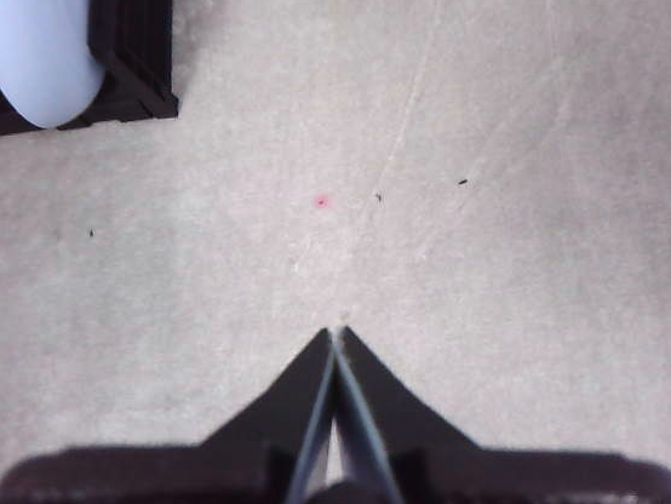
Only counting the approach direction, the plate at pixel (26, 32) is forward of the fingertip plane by 16.2 cm.
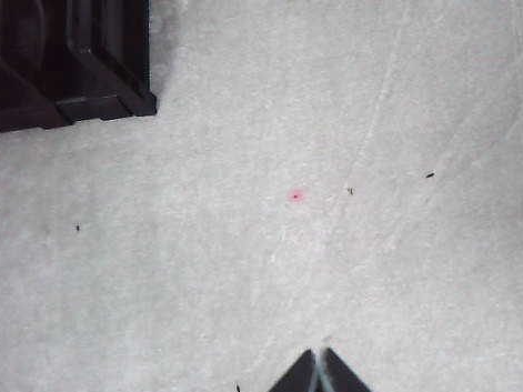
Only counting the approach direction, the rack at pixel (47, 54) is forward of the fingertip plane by 28.9 cm.
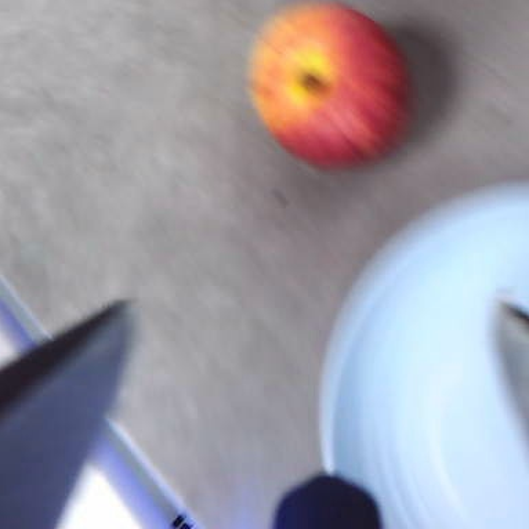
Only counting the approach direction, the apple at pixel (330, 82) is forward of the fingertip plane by 16.6 cm.
